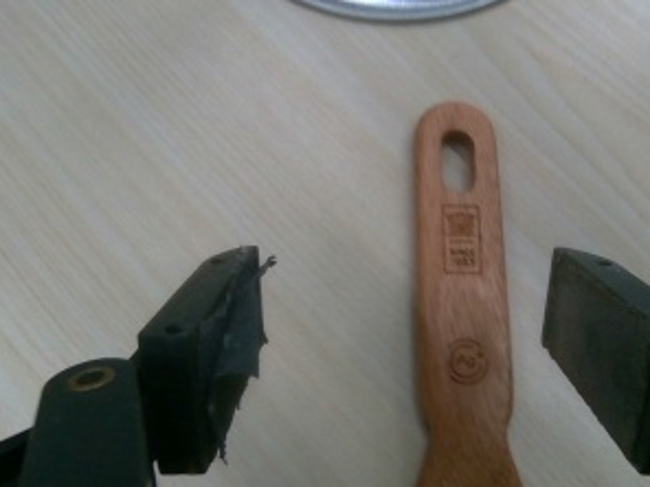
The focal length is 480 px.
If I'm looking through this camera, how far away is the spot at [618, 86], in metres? 0.153
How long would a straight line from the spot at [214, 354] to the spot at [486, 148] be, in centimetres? 10.5
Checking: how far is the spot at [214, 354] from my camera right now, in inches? 2.8
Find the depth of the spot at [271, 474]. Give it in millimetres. 128
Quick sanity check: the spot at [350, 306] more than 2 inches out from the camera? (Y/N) Y
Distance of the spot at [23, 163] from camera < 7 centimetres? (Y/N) N
